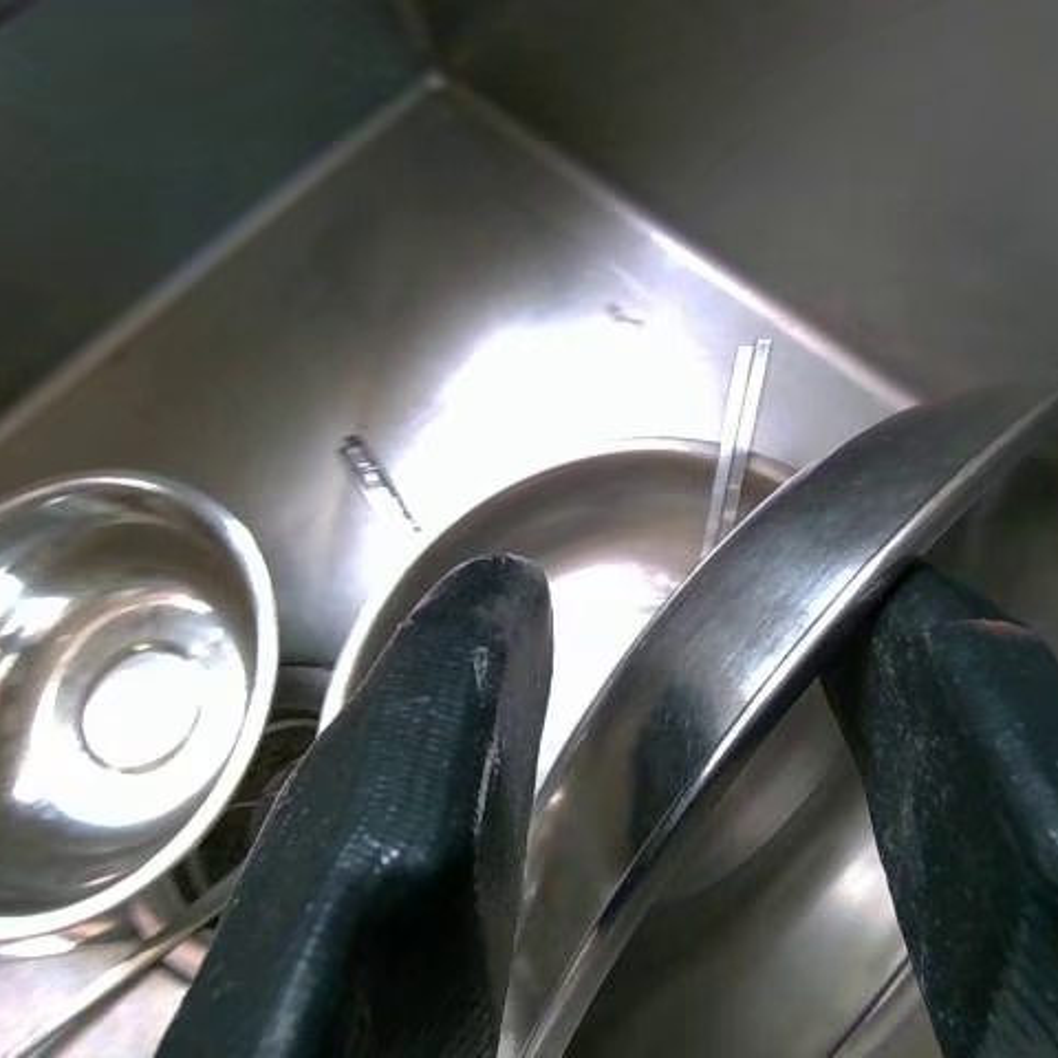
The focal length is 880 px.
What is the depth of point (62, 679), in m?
0.320
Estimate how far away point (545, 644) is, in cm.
9.3
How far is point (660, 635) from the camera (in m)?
0.098
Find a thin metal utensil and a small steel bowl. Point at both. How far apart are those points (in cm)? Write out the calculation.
Thin metal utensil: pixel (750, 364), depth ≈ 32.0 cm
Small steel bowl: pixel (93, 622), depth ≈ 32.3 cm
Offset across the image ≈ 26.0 cm
Depth offset = 32.3 - 32.0 = 0.3 cm
Distance = sqrt(offset across the image^2 + depth offset^2) = sqrt(26.0^2 + 0.3^2) = 26.0 cm
